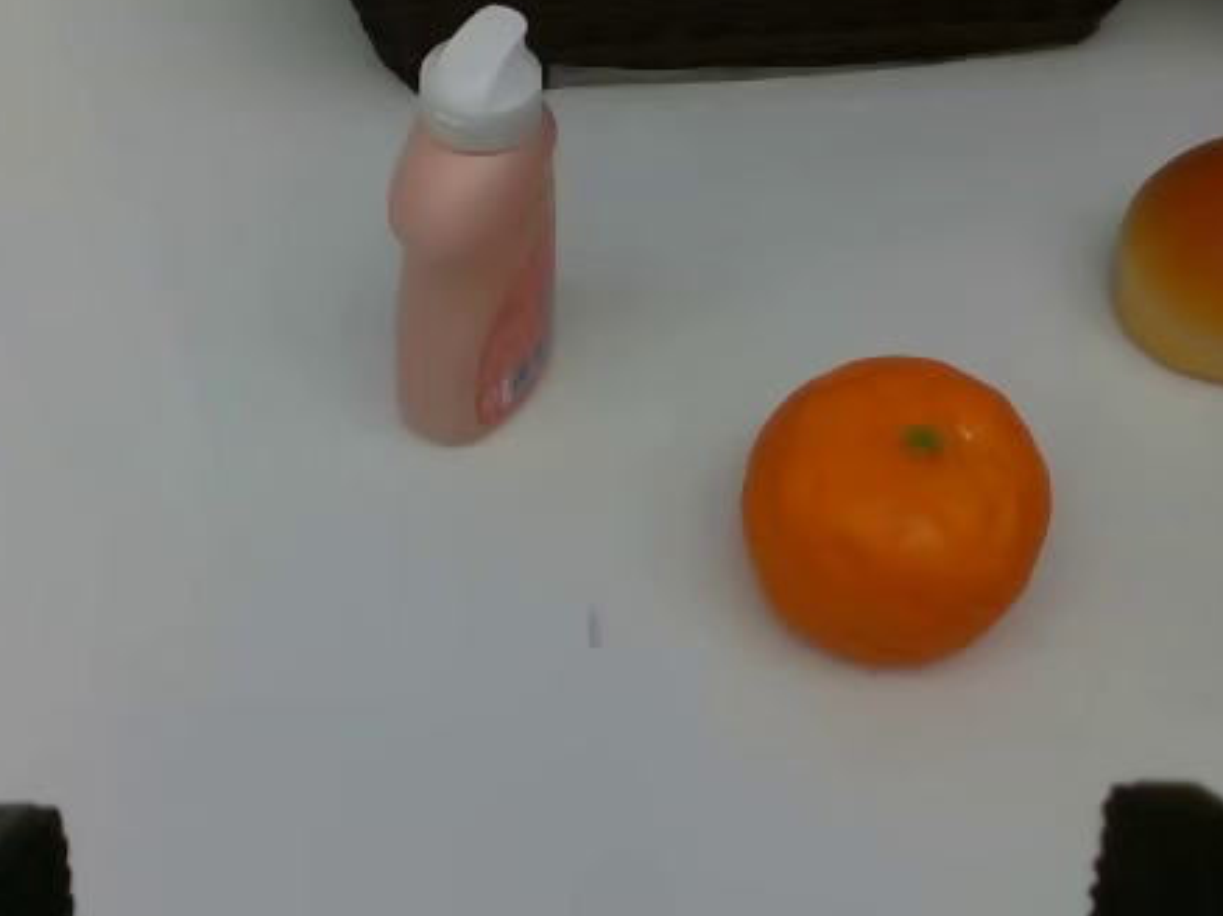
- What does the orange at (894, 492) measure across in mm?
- 69 mm wide.
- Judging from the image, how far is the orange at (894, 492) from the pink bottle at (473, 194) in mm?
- 117 mm
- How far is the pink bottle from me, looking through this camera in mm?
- Roughly 389 mm.
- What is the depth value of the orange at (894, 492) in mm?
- Roughly 384 mm from the viewpoint.
